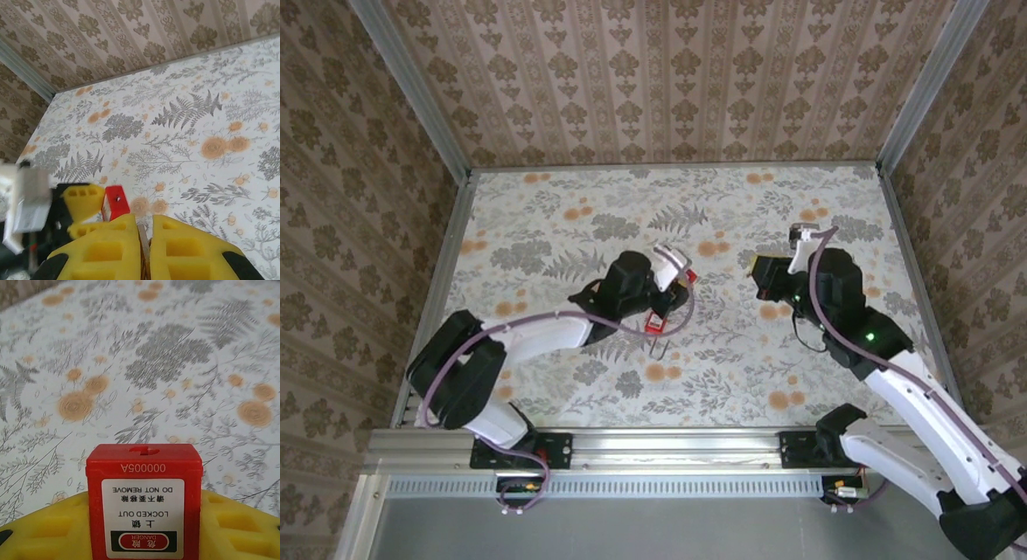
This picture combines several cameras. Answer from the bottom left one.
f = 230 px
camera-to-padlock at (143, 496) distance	0.074 m
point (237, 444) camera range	0.252 m
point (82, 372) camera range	0.318 m
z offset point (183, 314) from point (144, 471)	0.324 m
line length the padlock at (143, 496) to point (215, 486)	0.174 m
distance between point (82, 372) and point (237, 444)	0.222 m
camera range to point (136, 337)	0.362 m
